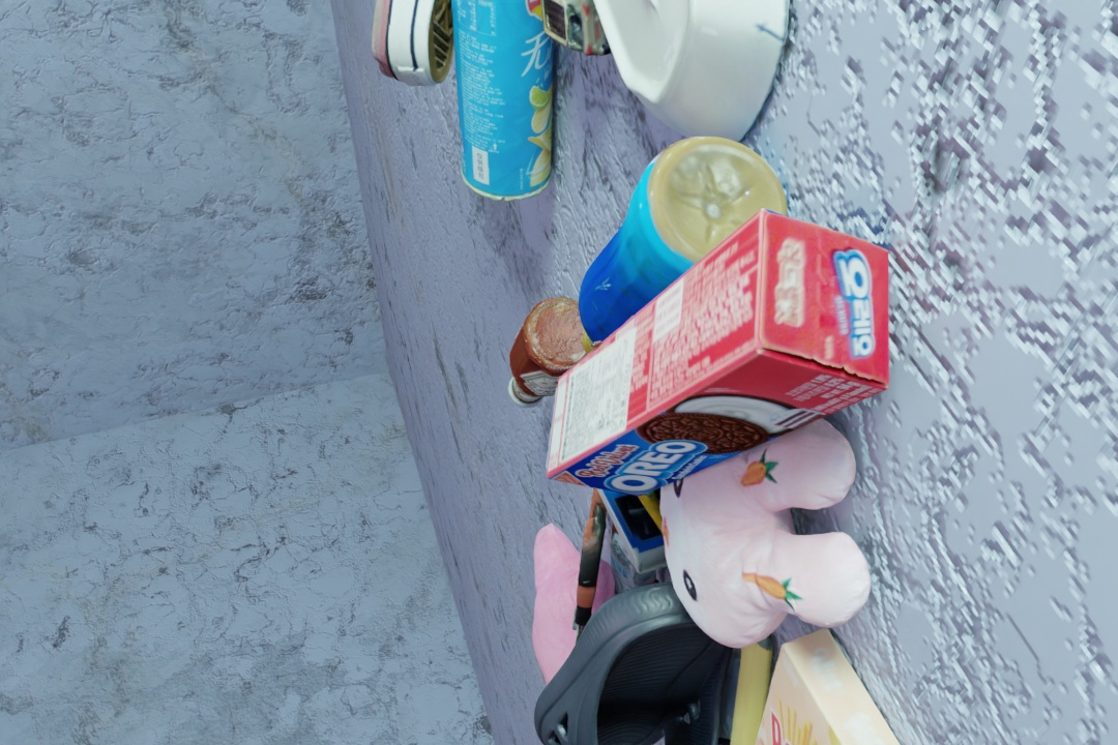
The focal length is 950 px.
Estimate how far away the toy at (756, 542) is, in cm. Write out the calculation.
Edges: (660, 512), (856, 469)
Actual size ~ 9.5 cm
Apparent size = sqrt((856 - 660)**2 + (512 - 469)**2) = 201 px
Distance = focal length * actual size / apparent size = 950 * 9.5 / 201 = 44.9 cm
